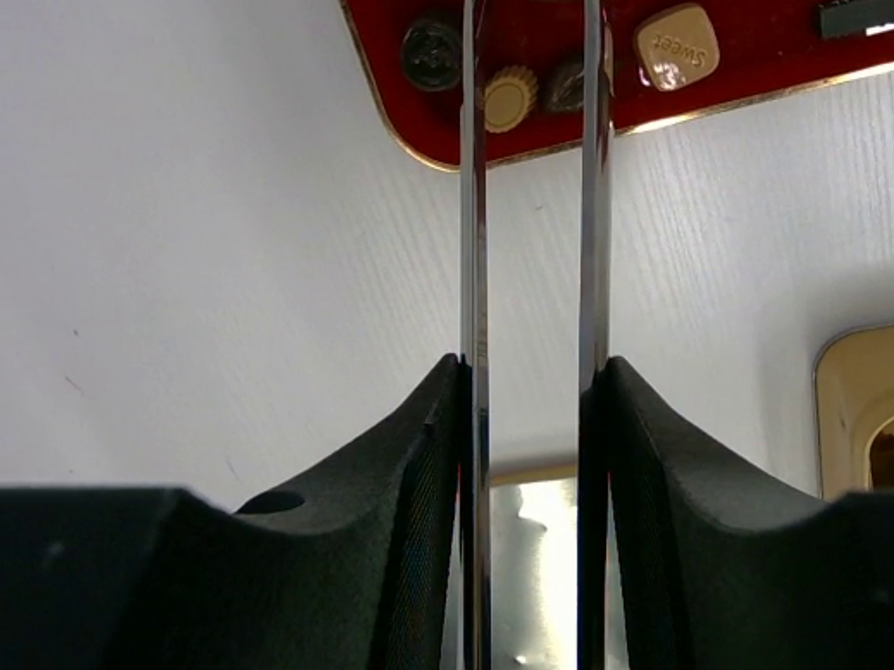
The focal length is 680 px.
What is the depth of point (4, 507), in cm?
3.4
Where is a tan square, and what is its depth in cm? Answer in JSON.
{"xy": [676, 42], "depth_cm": 22.5}
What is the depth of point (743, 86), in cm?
22.9
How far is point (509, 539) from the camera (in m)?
0.336
